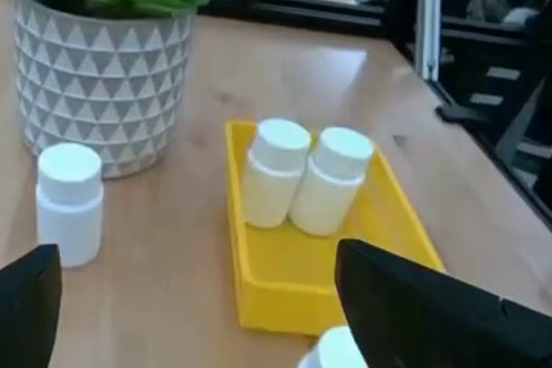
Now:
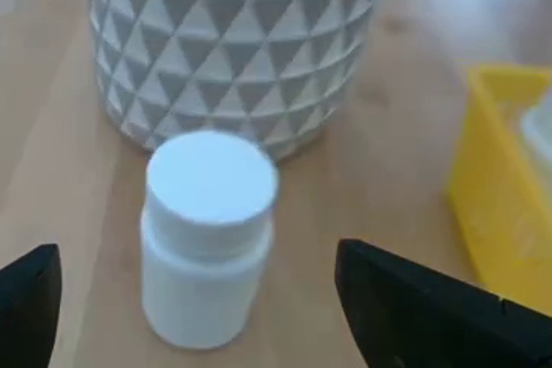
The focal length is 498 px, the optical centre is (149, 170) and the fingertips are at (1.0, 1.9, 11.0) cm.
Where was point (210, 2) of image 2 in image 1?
[81, 79]
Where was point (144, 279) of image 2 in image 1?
[38, 225]
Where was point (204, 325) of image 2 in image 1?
[71, 248]
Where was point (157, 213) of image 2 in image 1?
[42, 181]
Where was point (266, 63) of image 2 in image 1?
[113, 113]
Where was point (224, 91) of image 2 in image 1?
[91, 128]
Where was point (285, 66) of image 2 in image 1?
[125, 115]
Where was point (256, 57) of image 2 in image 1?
[107, 110]
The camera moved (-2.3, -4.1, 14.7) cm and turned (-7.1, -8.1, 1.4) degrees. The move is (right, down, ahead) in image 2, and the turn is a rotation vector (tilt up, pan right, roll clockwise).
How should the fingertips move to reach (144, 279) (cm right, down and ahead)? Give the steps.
Same point in image 1: (38, 225)
Lens distortion: small
With the camera's turn undone = (38, 225) rotated by (7.1, 8.1, -1.4) degrees = (111, 164)
Shift in y = 164 - 279 = -115 px
Pixels from centre = 164 - 170 = -6 px
Depth = (focal length × move down - pixels from centre × move ahead) / shift = (498 × (-4.1) - (-6) × 14.7) / (-115) = (-2041.8 - (-88.2)) / (-115) = -1953.6 / (-115) = 17.0 cm
Right of the camera = (x - centre x) × depth / focal length = (144 - 149) × 17.0 / 498 = -0.2 cm
Down from the camera = (y - centre y) × depth / focal length = (279 - 170) × 17.0 / 498 = 3.7 cm
From the fingertips = (right, down, depth) - fingertips = (-0.2, 3.7, 17.0) - (1.0, 1.9, 11.0) = (-1.2, 1.8, 6.0) cm
Between the fingers? no
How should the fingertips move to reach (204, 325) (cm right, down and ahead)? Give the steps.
Same point in image 1: (71, 248)
Lens distortion: small
With the camera's turn undone = (71, 248) rotated by (7.1, 8.1, -1.4) degrees = (144, 186)
Shift in y = 186 - 325 = -139 px
Pixels from centre = 186 - 170 = 16 px
Depth = (focal length × move down - pixels from centre × move ahead) / shift = (498 × (-4.1) - 16 × 14.7) / (-139) = (-2041.8 - 235.2) / (-139) = -2277 / (-139) = 16.4 cm
Right of the camera = (x - centre x) × depth / focal length = (204 - 149) × 16.4 / 498 = 1.8 cm
Down from the camera = (y - centre y) × depth / focal length = (325 - 170) × 16.4 / 498 = 5.1 cm
From the fingertips = (right, down, depth) - fingertips = (1.8, 5.1, 16.4) - (1.0, 1.9, 11.0) = (0.8, 3.2, 5.4) cm
Between the fingers? no
